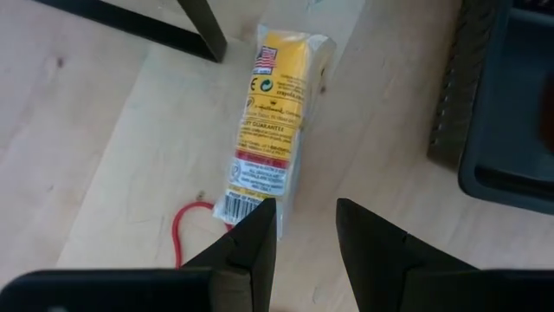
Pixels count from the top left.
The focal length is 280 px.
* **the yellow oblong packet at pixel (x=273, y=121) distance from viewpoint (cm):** 12.3
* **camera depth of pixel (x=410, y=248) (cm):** 6.6
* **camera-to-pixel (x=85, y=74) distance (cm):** 14.5
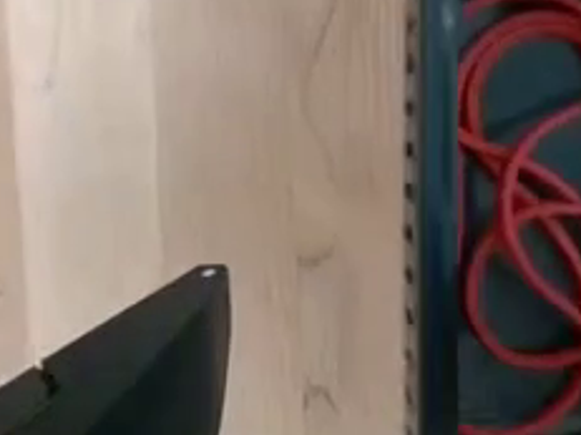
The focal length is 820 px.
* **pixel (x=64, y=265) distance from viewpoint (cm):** 28.3
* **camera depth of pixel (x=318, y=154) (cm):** 29.3
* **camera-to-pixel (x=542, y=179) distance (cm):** 29.1
